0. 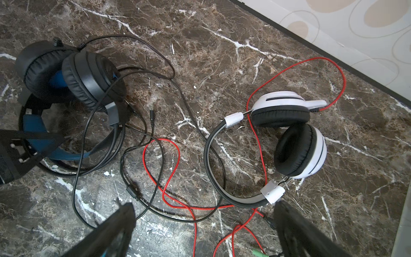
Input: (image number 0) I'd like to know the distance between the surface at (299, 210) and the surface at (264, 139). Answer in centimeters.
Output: 15.7 centimeters.
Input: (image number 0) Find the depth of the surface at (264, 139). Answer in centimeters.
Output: 32.6 centimeters.
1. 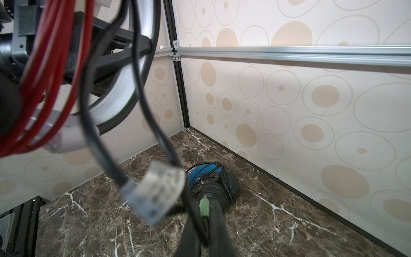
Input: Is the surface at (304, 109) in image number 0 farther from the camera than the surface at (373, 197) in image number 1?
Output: No.
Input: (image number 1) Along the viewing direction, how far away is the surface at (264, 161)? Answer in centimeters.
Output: 61.4 centimeters.
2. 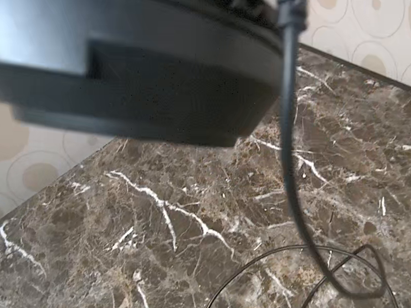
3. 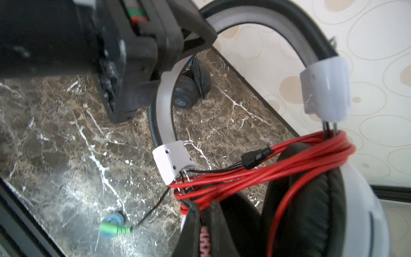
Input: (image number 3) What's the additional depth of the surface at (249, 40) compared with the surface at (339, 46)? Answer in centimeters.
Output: 15.3 centimeters.
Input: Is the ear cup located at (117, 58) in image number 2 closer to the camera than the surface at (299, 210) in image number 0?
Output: Yes.
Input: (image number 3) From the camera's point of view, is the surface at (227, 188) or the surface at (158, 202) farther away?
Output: The surface at (158, 202).
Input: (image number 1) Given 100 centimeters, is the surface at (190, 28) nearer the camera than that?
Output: Yes.
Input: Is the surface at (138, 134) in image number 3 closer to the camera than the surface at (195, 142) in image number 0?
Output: No.
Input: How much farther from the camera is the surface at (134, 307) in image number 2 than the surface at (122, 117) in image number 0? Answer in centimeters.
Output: 19.1 centimeters.
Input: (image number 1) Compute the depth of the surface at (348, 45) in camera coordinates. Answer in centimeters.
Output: 31.2 centimeters.
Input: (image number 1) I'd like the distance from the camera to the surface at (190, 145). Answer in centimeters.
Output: 77.1 centimeters.
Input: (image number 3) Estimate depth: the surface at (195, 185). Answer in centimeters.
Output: 13.1 centimeters.
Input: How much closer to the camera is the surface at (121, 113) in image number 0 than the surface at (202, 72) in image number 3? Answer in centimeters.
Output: 19.0 centimeters.
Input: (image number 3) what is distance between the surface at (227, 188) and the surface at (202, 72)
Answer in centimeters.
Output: 37.7 centimeters.
